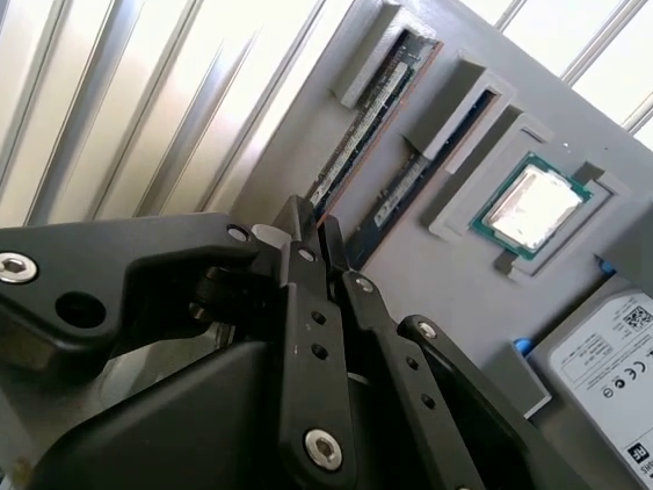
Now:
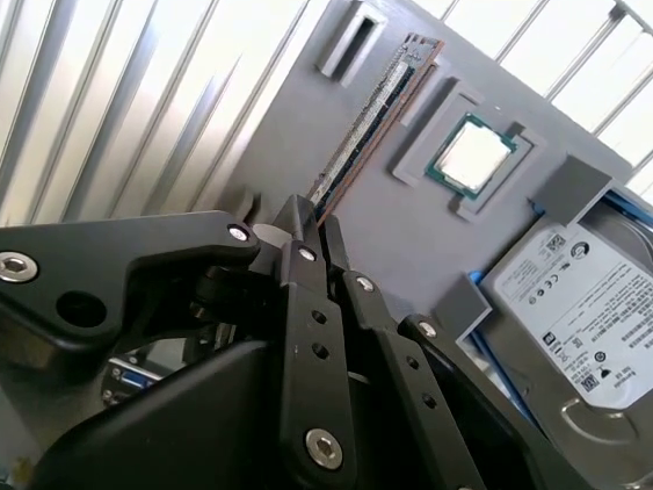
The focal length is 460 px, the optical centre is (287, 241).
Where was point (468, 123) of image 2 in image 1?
[529, 166]
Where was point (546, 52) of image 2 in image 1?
[633, 73]
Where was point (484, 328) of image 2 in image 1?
[539, 417]
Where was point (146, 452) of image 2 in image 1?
on the gripper
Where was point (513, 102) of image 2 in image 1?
[585, 137]
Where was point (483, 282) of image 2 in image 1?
[533, 354]
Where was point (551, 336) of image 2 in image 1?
[641, 449]
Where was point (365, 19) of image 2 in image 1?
[404, 31]
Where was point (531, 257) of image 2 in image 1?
[602, 331]
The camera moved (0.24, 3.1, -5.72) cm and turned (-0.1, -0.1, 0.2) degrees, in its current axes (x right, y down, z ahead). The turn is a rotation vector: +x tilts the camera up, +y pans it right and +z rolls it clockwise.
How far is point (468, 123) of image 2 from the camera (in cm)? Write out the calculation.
Same point in image 1: (529, 166)
Lens distortion: small
Corrected for the turn = (529, 166) rotated by (0.1, 0.1, -0.2) degrees = (530, 164)
Parallax in x = 530 - 468 = 62 px
Pixels from centre = 530 - 287 = 243 px
Depth = (focal length * move right - pixels from centre * move ahead) / parallax = (460 * 0.24 - 243 * (-5.72)) / 62 = (110.4 - (-1389.96)) / 62 = 1500.36 / 62 = 24.2 cm
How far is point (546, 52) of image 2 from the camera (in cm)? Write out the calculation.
Same point in image 1: (633, 73)
Lens distortion: small
Corrected for the turn = (633, 73) rotated by (0.1, 0.1, -0.2) degrees = (634, 71)
Parallax in x = 634 - 546 = 88 px
Pixels from centre = 634 - 287 = 347 px
Depth = (focal length * move right - pixels from centre * move ahead) / parallax = (460 * 0.24 - 347 * (-5.72)) / 88 = (110.4 - (-1984.84)) / 88 = 2095.24 / 88 = 23.8 cm
